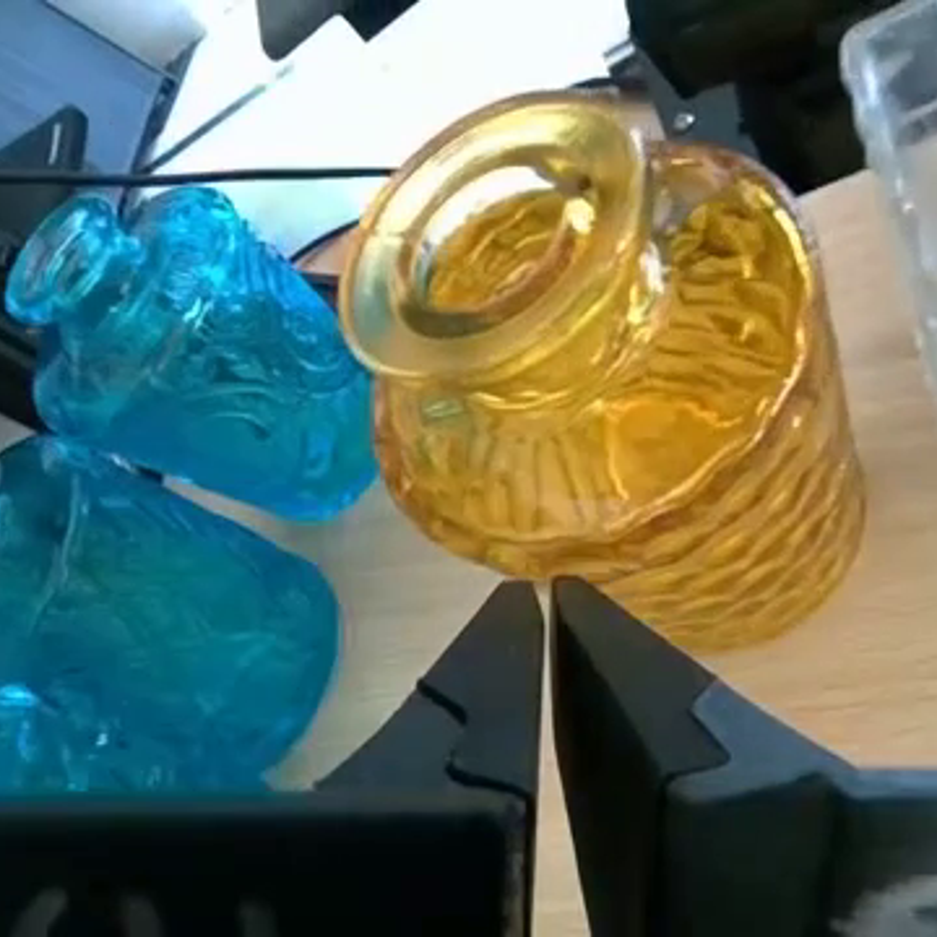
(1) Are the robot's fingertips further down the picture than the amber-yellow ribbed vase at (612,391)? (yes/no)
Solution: Yes.
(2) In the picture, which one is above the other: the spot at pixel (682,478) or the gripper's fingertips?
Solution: The spot at pixel (682,478) appears above the gripper's fingertips in the picture.
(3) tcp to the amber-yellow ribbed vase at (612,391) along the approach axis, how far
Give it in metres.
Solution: About 0.022 m, forward only.
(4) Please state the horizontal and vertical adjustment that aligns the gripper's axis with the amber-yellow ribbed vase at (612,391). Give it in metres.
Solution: The offset is 0.012 m right and 0.023 m up.
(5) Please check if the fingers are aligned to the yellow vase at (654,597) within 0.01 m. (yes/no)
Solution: no
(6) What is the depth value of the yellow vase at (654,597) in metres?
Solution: The camera is 0.141 m from the yellow vase at (654,597).
